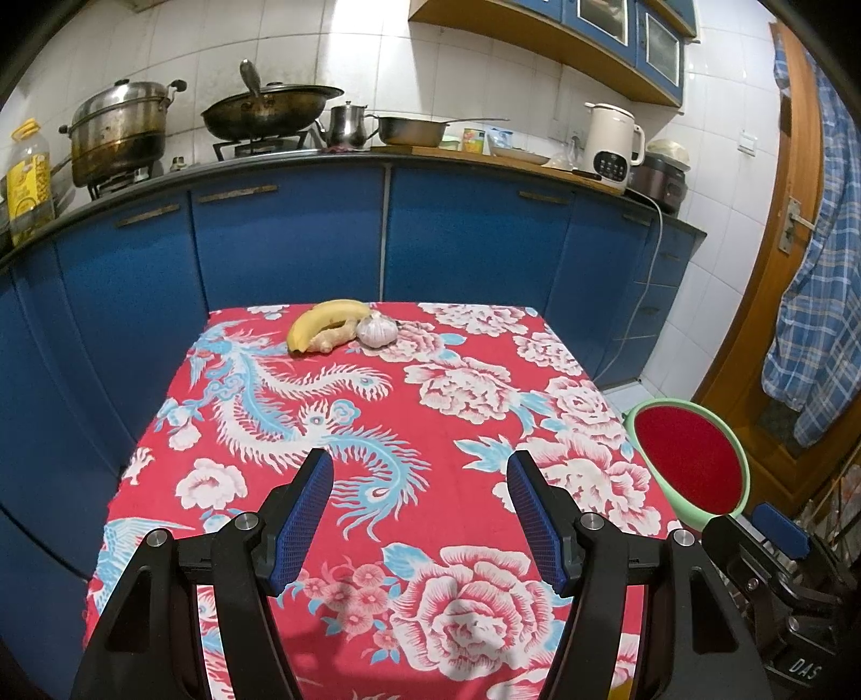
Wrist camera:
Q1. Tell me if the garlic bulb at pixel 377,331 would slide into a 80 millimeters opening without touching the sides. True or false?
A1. True

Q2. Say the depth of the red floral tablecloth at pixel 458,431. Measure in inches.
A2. Approx. 13.2 inches

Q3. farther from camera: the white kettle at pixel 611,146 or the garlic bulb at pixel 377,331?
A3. The white kettle

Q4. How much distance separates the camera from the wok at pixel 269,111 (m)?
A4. Approx. 0.487 meters

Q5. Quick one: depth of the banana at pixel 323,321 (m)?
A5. Approx. 0.445 meters

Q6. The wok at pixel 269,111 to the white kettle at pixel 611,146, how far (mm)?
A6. Approx. 940 millimeters

